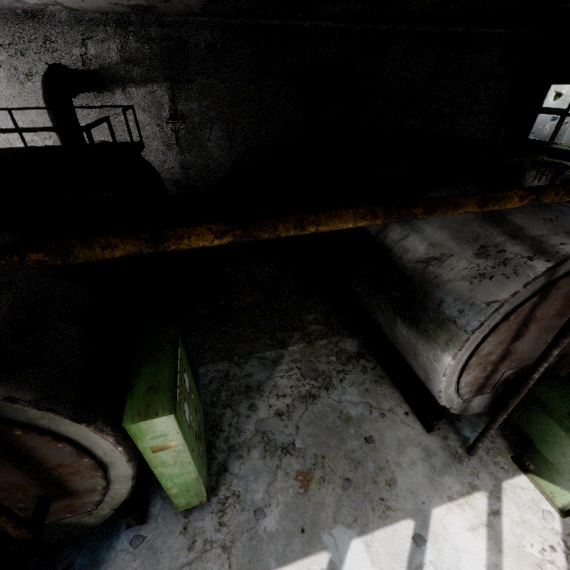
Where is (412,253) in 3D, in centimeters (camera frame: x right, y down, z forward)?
(208, -51, 464)

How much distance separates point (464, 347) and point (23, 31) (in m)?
14.5

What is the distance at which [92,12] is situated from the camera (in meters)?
8.98

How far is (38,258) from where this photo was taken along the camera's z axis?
1.31 metres

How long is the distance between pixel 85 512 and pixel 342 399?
422 centimetres

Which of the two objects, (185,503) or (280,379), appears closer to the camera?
(185,503)

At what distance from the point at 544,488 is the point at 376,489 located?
2.57 meters

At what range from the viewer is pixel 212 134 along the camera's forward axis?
38.5 feet

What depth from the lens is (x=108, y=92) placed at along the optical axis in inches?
399

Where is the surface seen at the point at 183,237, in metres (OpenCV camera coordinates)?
(-0.51, -0.24, 1.44)

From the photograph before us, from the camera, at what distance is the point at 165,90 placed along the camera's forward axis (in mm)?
10523

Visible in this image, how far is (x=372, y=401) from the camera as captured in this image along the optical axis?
564 cm

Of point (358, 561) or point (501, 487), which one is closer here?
point (358, 561)

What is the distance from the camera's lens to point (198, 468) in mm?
3719

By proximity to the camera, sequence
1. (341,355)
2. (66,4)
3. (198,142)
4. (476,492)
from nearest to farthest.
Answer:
(476,492) < (341,355) < (66,4) < (198,142)

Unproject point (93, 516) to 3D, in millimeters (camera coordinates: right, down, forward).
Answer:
(-2406, 2911, 3590)

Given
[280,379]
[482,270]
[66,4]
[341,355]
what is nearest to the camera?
[482,270]

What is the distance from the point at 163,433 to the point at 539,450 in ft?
17.8

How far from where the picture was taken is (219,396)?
5738 mm

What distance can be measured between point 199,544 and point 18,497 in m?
2.32

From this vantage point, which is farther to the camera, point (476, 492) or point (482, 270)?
point (476, 492)

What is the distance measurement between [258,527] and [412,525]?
2201 millimetres

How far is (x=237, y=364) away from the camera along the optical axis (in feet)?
20.9
